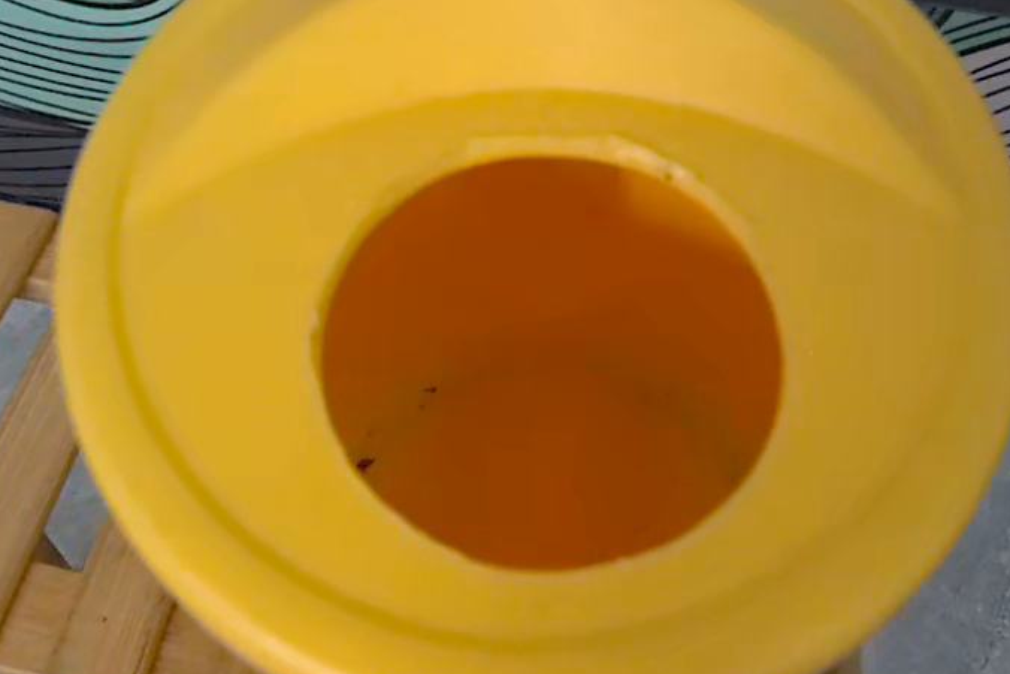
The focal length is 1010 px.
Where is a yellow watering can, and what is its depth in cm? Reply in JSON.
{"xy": [356, 301], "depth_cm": 9.7}
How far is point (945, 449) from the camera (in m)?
0.08
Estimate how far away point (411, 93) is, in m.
0.10
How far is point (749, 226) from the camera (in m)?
0.09
